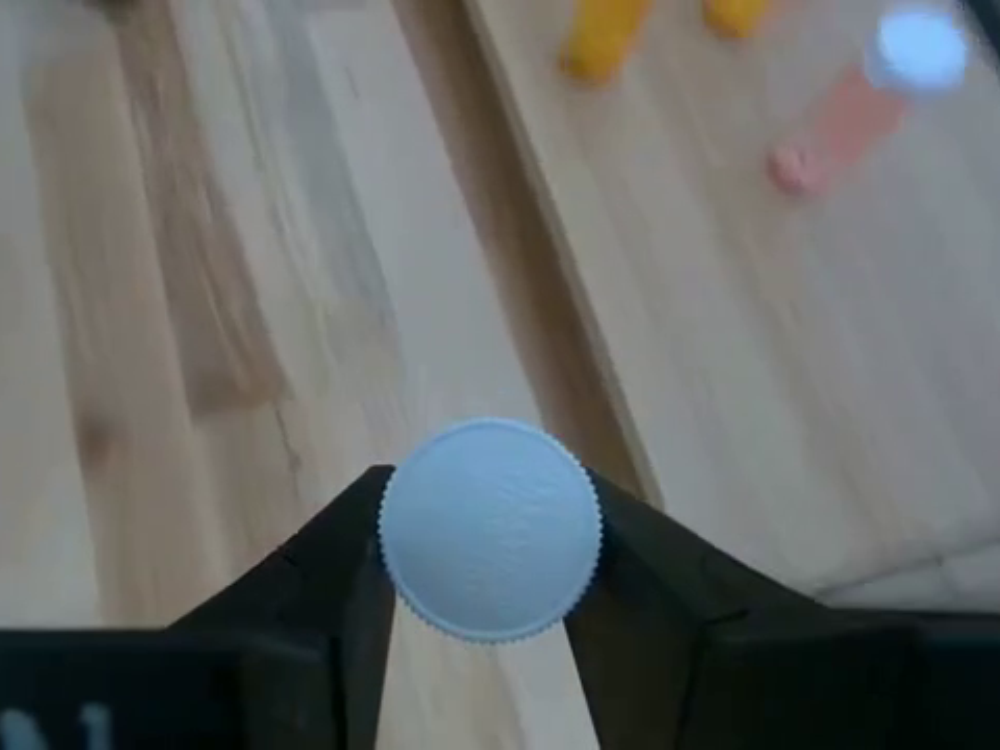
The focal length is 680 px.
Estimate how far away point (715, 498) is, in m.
0.214
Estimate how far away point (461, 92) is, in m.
0.307
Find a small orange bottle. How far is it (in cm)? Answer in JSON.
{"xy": [913, 63], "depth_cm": 19.4}
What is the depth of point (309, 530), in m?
0.080
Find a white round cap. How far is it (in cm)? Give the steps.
Location: (488, 509)
Endpoints: (380, 530), (601, 530)
Size in pixels = 601 - 380 = 221 px
Physical size ~ 2.6 cm
Depth = focal length * physical size / size in pixels = 680 * 2.6 / 221 = 8.0 cm
